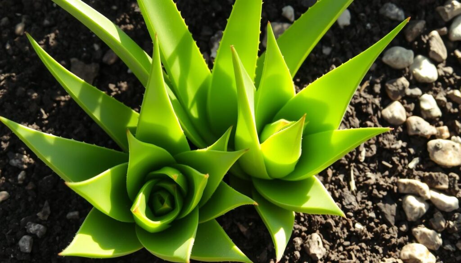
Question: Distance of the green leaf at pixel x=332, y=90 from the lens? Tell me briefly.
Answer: Close to 58.5 cm.

